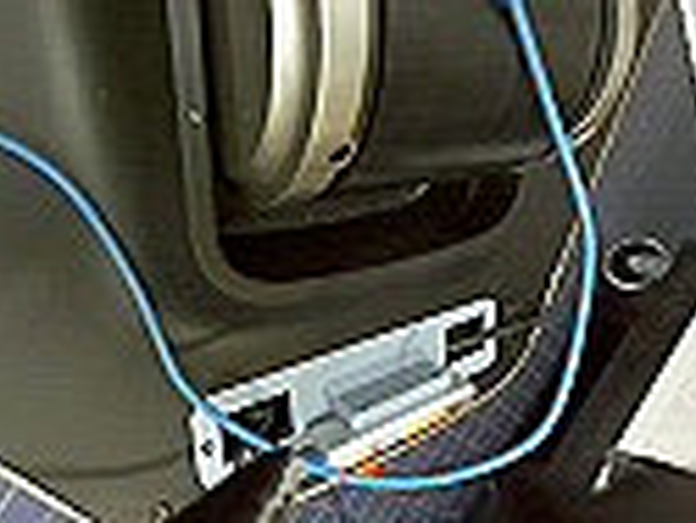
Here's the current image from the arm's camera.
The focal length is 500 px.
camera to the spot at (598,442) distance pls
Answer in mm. 933mm
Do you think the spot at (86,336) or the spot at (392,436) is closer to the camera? The spot at (86,336)
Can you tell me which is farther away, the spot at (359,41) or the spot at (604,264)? The spot at (604,264)
